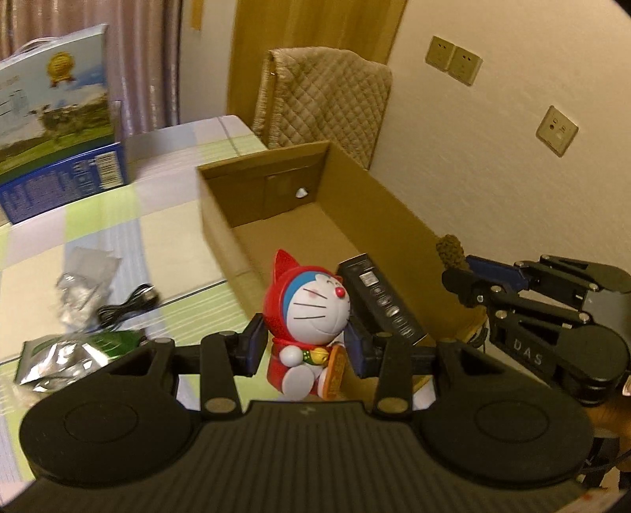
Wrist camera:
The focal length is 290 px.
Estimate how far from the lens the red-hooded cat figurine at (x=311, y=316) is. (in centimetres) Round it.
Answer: Around 13cm.
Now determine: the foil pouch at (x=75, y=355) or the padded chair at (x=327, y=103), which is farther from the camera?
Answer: The padded chair is more distant.
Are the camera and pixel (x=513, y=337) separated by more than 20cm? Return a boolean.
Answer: false
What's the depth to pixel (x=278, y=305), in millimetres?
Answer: About 130mm from the camera.
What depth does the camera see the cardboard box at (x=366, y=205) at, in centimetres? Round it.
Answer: Roughly 42cm from the viewpoint.
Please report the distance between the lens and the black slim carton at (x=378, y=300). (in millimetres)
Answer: Approximately 316mm.
